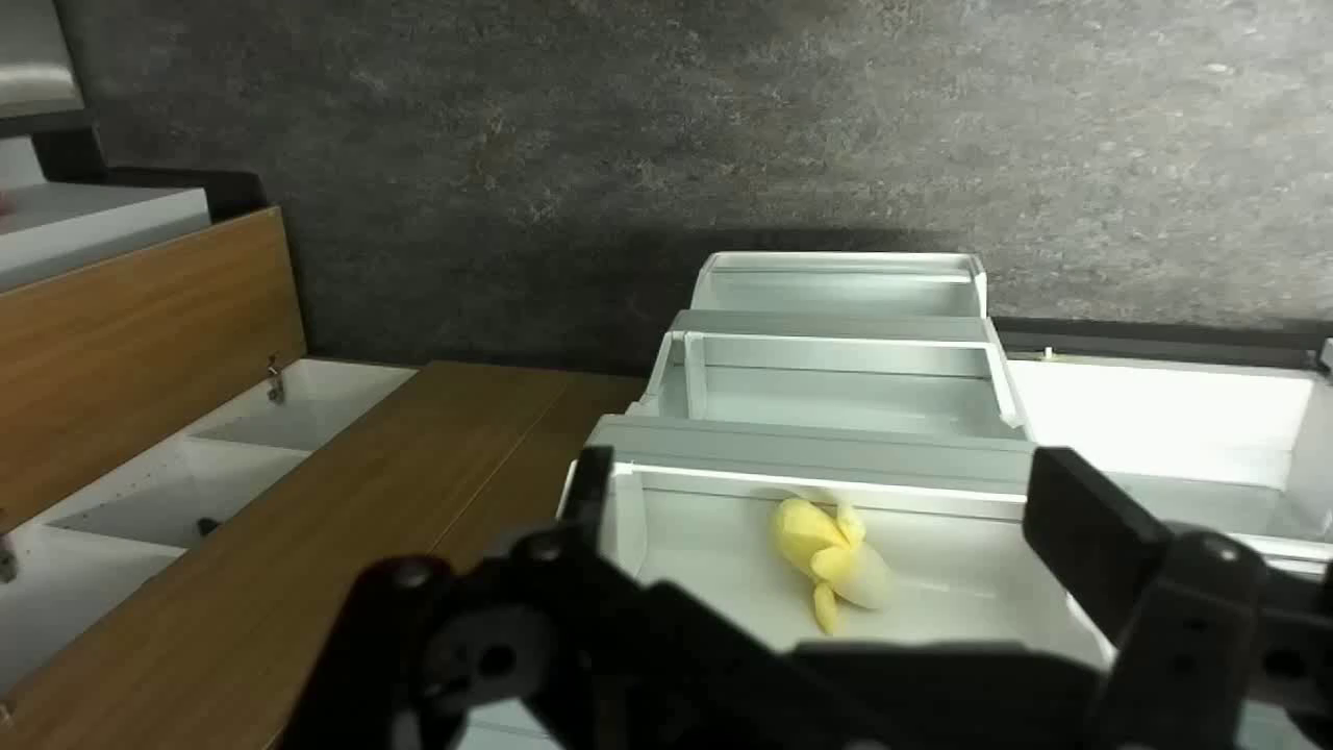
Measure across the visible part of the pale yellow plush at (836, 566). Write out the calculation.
Actual size ≈ 10.9 cm
Edge pixels: (800, 498), (857, 604)
Apparent size = √((857 − 800)² + (604 − 498)²) = 120 px
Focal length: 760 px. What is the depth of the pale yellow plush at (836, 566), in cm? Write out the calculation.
Distance = focal length × actual size / apparent size = 760 × 10.9 / 120 = 69.0 cm
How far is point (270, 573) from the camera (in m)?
1.104
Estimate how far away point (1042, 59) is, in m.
1.313
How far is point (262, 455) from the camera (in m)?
1.549
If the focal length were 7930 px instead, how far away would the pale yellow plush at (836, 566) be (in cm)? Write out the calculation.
Distance = focal length × actual size / apparent size = 7930 × 10.9 / 120 = 720.3 cm
